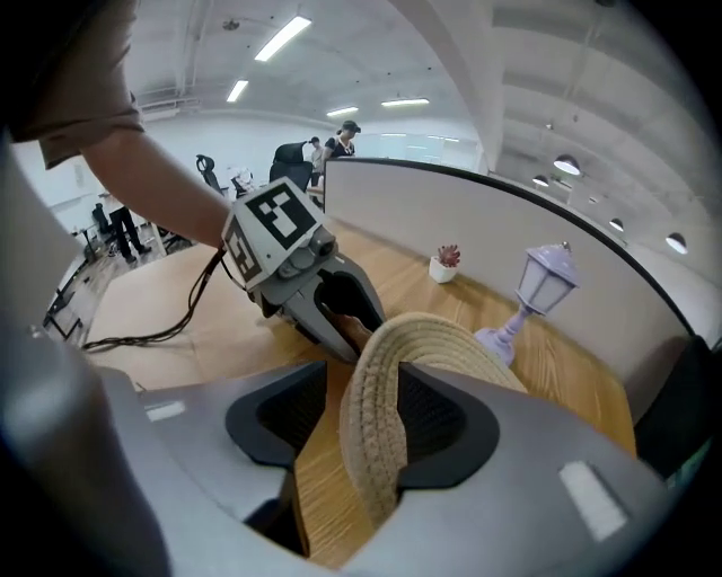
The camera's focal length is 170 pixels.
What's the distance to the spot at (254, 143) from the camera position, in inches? Looks like 159.5 in.
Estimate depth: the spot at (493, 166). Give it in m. About 4.296 m from the camera.
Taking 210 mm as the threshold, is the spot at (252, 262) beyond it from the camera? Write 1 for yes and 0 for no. 0
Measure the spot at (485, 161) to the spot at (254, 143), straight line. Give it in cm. 722.1 cm or so.
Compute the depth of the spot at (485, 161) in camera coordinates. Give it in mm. It's about 3766 mm away.
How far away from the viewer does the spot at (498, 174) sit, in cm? I'd say 474.2 cm.
